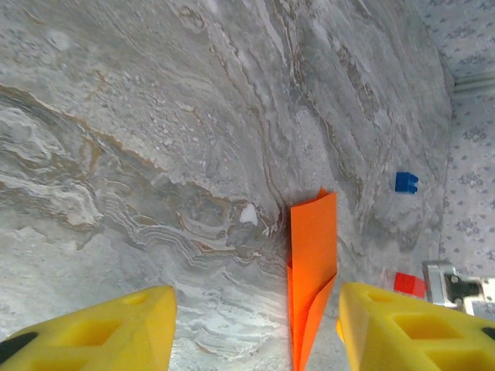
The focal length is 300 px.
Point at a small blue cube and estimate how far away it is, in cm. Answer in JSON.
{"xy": [406, 181], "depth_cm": 47.6}
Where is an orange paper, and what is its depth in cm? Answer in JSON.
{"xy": [312, 267], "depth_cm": 32.2}
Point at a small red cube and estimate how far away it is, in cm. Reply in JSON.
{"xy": [410, 285], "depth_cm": 47.9}
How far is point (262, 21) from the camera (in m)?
0.271
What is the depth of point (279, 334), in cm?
30.0
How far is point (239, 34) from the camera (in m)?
0.252
